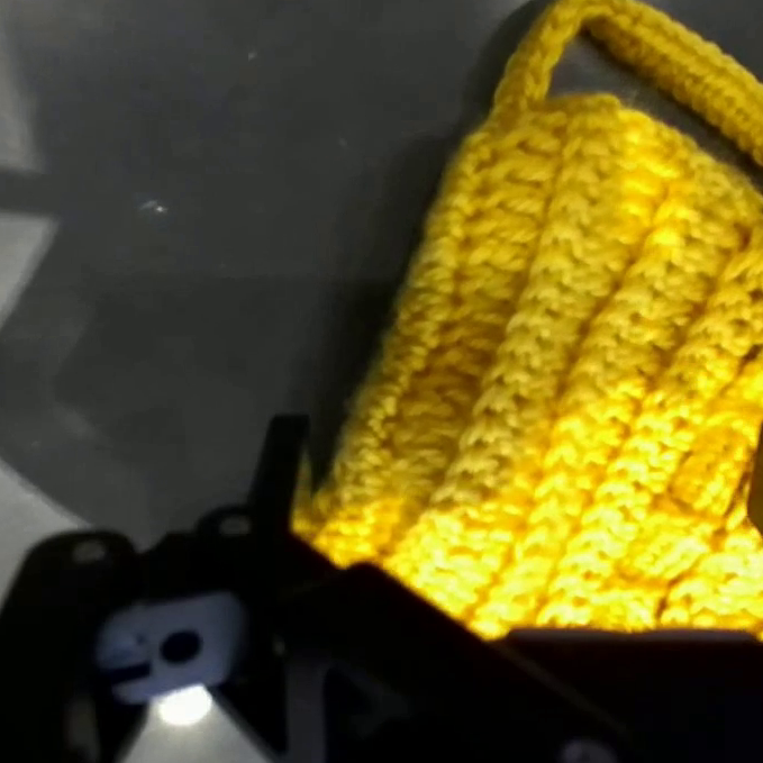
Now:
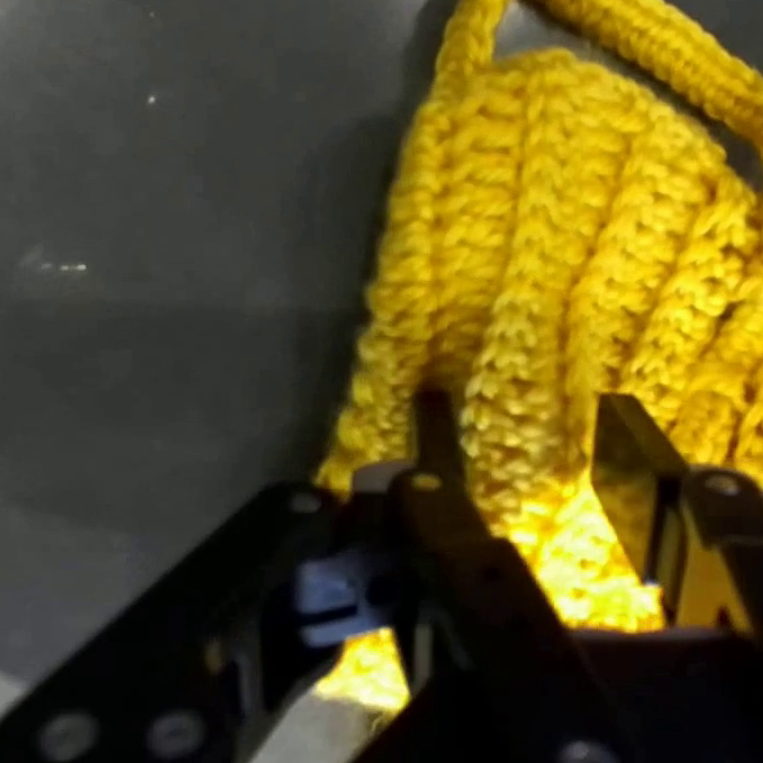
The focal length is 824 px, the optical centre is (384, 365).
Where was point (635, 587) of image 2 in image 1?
[634, 600]
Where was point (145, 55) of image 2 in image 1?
[229, 71]
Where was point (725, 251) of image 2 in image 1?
[753, 295]
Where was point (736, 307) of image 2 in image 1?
[760, 349]
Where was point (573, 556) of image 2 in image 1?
[579, 568]
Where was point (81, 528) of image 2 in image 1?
[134, 486]
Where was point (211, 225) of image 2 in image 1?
[274, 228]
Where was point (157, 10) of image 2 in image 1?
[243, 31]
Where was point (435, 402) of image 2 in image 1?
moved
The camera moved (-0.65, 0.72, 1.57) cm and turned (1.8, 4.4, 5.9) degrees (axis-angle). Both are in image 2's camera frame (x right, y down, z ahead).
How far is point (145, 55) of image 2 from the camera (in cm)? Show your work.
In image 1: (229, 71)
Lens distortion: small
Corrected for the turn = (229, 71) rotated by (-1.8, -4.4, -5.9) degrees = (136, 115)
Disparity in y = 115 − 55 = 60 px
Pixels from centre = 115 − 365 = -250 px
Depth = (focal length × move down − pixels from centre × move ahead) ÷ disparity = (824 × 0.72 − (-250) × 1.57) ÷ 60 = (593.28 − (-392.5)) ÷ 60 = 985.78 ÷ 60 = 16.4 cm
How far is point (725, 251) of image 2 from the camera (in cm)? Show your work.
In image 1: (753, 295)
Lens distortion: small
Corrected for the turn = (753, 295) rotated by (-1.8, -4.4, -5.9) degrees = (671, 290)
Disparity in x = 671 − 725 = -54 px
Pixels from centre = 671 − 384 = 287 px
Depth = (focal length × move right − pixels from centre × move ahead) ÷ disparity = (824 × (-0.65) − 287 × 1.57) ÷ (-54) = (-535.6 − 450.59) ÷ (-54) = -986.19 ÷ (-54) = 18.3 cm
